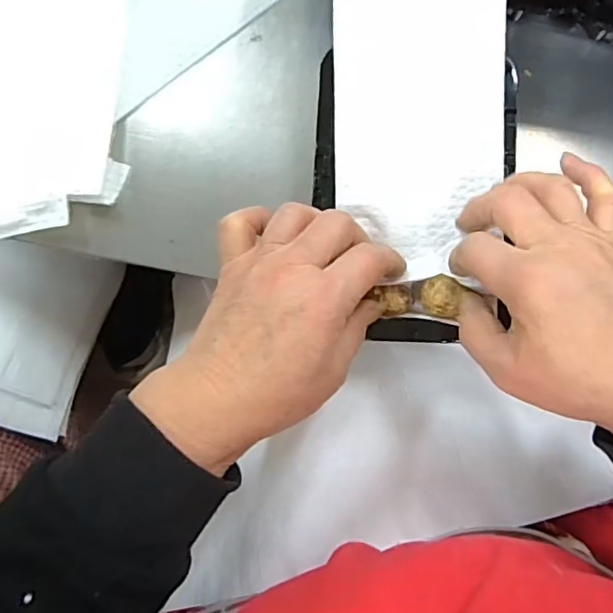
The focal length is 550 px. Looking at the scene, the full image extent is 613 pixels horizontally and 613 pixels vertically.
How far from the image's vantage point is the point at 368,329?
0.324 m

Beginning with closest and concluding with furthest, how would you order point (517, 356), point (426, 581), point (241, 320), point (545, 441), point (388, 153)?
point (426, 581) < point (517, 356) < point (241, 320) < point (388, 153) < point (545, 441)

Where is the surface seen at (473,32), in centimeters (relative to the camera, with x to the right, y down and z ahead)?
(10.2, -16.7, 31.7)

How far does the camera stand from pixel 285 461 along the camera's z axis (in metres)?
0.368

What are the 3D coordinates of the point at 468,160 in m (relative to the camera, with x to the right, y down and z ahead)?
(0.100, -0.090, 0.325)

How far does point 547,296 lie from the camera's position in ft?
0.797

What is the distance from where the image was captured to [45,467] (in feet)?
0.907

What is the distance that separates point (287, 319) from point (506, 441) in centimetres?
19.5

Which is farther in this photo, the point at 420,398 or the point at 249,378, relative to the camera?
the point at 420,398

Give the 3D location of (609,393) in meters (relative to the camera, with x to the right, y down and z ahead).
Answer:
(0.138, 0.040, 0.237)

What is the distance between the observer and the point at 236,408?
0.877ft

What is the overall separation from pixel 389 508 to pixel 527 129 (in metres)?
0.279

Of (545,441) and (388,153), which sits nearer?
(388,153)

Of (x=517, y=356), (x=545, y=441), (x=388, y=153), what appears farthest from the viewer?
(x=545, y=441)

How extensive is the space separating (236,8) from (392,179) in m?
0.188

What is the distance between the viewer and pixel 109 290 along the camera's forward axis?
53.3 centimetres

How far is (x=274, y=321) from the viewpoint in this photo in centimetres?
27.0

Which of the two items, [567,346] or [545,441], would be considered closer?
[567,346]

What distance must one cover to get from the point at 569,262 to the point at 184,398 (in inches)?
7.62

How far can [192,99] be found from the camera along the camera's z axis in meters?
0.399

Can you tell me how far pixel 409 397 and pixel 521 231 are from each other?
0.493 feet

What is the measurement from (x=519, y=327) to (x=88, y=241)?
0.292m

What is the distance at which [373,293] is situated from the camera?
33.5 centimetres
